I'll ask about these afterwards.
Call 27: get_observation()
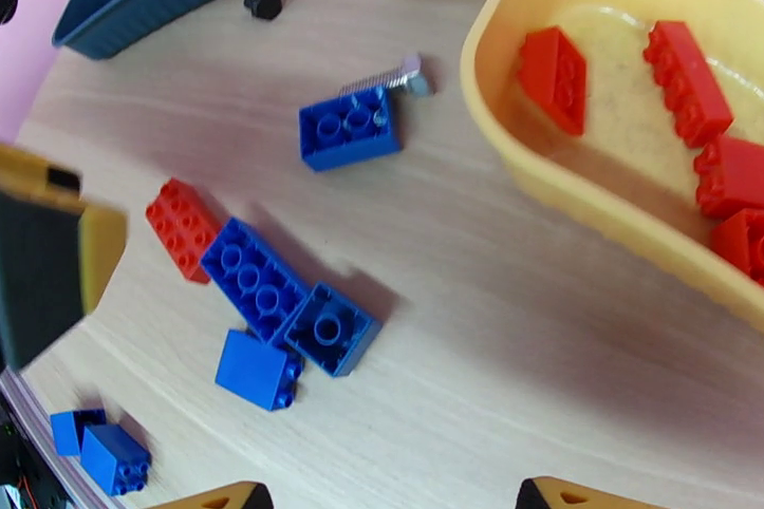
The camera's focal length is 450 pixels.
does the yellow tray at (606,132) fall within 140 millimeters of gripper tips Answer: No.
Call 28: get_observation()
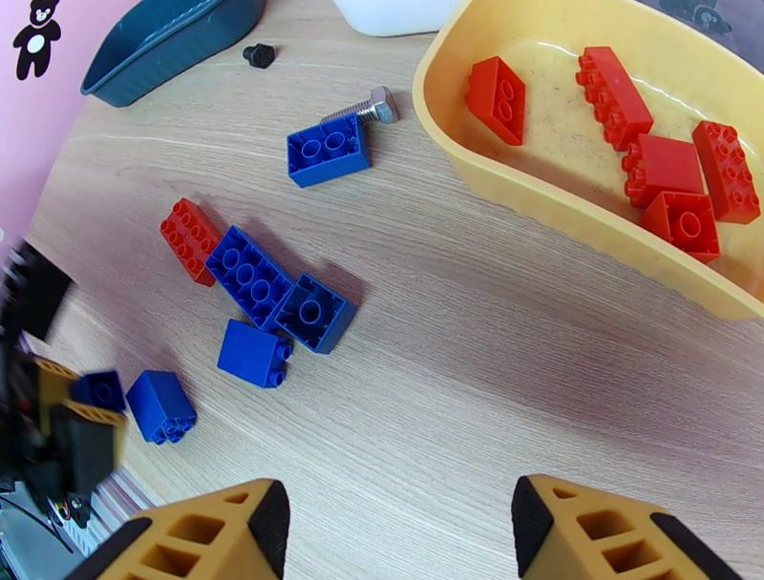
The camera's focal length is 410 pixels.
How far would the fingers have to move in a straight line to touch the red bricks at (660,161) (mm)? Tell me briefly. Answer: Estimated at 197 millimeters.
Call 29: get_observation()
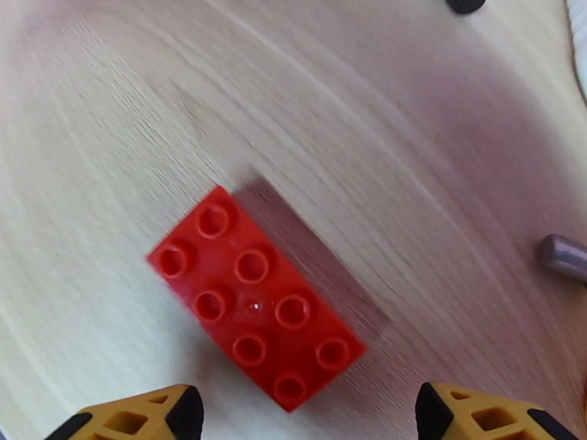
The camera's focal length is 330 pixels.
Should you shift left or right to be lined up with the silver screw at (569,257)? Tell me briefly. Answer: My answer: right.
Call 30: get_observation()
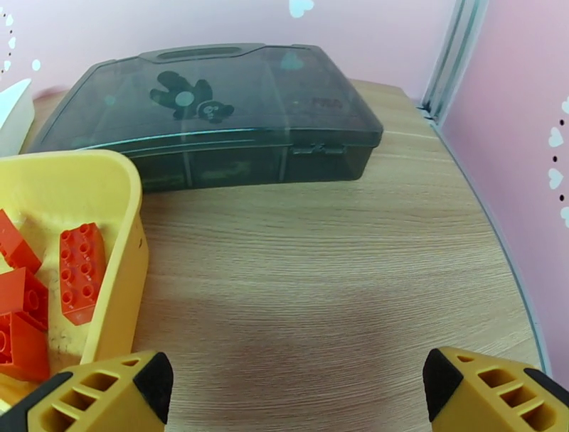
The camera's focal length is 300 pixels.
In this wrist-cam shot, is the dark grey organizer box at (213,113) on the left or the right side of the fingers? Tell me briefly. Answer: Left, I think.
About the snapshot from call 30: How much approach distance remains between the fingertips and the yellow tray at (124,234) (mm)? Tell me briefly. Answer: 46 millimeters in the pointing direction.
